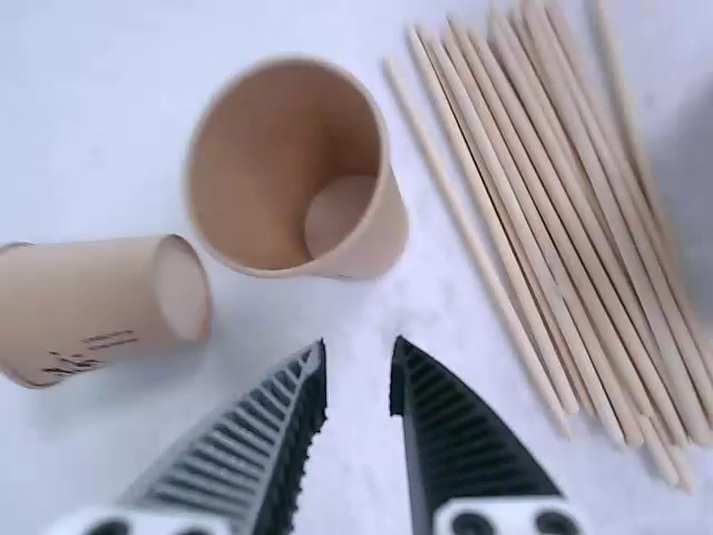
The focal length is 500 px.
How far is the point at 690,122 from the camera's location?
8.53 inches

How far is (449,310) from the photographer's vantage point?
239mm

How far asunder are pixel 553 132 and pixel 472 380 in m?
0.12

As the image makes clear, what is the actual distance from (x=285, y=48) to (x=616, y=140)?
188mm

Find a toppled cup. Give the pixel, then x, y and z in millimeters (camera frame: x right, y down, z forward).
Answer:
[94,302], at (-123, 16, 237)

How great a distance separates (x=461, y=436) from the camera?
9.8 centimetres

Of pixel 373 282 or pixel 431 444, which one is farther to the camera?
pixel 373 282

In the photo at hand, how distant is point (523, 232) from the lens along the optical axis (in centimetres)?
23.0

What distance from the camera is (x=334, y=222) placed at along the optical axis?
10.12 inches

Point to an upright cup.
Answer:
(267, 144)

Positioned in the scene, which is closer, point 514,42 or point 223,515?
point 223,515

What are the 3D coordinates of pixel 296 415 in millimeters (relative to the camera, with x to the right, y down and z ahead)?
(-13, 30, 104)

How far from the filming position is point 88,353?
241mm

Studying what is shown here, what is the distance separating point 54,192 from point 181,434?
19.1 cm

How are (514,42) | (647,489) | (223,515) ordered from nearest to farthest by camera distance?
(223,515) < (647,489) < (514,42)

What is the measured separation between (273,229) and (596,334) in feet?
0.48

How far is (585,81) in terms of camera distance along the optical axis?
0.767 feet

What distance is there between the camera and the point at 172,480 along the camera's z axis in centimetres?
8.4

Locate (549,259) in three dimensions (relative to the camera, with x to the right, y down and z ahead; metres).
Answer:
(0.086, -0.004, 0.226)

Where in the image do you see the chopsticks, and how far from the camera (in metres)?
(547,211), 0.229 metres
